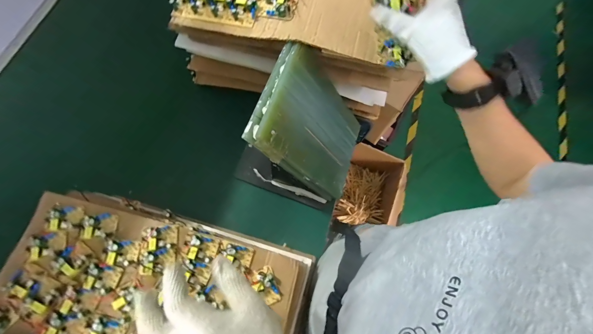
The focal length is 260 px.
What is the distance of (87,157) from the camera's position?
0.662 meters

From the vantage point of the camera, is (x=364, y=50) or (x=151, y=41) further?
(x=151, y=41)

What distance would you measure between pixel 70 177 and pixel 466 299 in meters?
0.812

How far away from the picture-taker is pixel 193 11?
0.424 metres

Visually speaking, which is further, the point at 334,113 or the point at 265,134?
the point at 334,113

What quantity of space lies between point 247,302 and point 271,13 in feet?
1.348

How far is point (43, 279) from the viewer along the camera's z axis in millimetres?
361

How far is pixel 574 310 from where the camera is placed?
0.151 m

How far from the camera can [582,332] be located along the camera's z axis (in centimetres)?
14.3

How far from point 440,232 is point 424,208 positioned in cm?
108.9

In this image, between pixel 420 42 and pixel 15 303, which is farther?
pixel 15 303

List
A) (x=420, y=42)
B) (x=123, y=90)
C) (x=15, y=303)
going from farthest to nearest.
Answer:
(x=123, y=90) → (x=15, y=303) → (x=420, y=42)

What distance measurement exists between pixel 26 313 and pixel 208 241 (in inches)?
9.69

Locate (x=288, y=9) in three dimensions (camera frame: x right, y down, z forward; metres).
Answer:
(-0.013, -0.254, 0.414)

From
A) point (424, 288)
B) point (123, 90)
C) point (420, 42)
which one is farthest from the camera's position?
point (123, 90)

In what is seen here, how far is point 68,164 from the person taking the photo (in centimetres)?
63.1

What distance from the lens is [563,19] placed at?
1.745 meters

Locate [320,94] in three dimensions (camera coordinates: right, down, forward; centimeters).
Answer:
(4.2, -12.5, 44.6)

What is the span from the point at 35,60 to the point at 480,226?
922 millimetres

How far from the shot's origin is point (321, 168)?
46.4 cm

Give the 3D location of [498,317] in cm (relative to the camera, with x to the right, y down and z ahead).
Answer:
(13.9, 10.3, 17.6)

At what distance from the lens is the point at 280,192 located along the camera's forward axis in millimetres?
526
